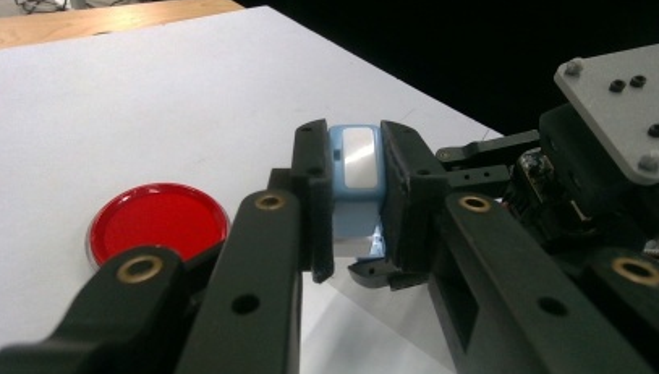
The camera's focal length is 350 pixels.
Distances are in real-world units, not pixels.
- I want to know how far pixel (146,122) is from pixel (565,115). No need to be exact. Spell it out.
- Eleven inches.
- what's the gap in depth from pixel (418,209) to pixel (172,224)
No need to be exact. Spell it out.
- Five inches.
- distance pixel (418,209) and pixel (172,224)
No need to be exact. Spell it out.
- Seven inches.
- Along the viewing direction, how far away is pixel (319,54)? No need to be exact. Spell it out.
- Nineteen inches.
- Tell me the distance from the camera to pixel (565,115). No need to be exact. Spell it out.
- Six inches.
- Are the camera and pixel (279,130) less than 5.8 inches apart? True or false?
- False.
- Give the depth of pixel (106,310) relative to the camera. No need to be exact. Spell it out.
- Two inches.
